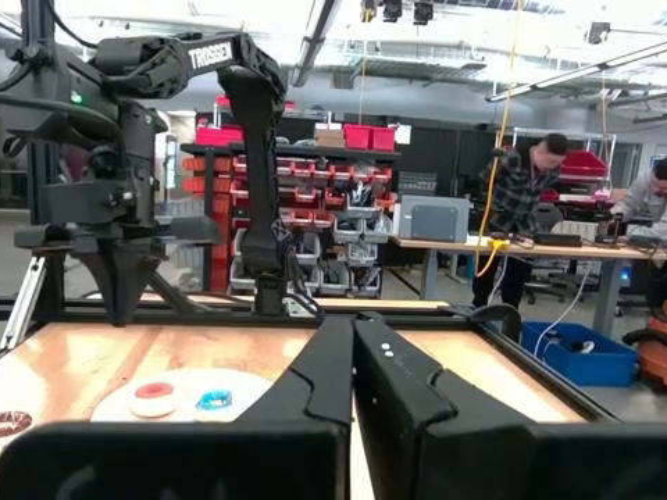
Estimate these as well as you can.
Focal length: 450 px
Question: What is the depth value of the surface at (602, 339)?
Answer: 264.4 cm, roughly.

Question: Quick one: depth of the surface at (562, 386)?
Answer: Estimated at 59.0 cm.

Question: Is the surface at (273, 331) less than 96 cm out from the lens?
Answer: Yes.

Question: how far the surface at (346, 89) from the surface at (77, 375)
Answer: About 481.2 cm apart.

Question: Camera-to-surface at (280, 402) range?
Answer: Estimated at 6.2 cm.

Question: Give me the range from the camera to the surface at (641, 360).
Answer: Somewhere near 254.2 cm.

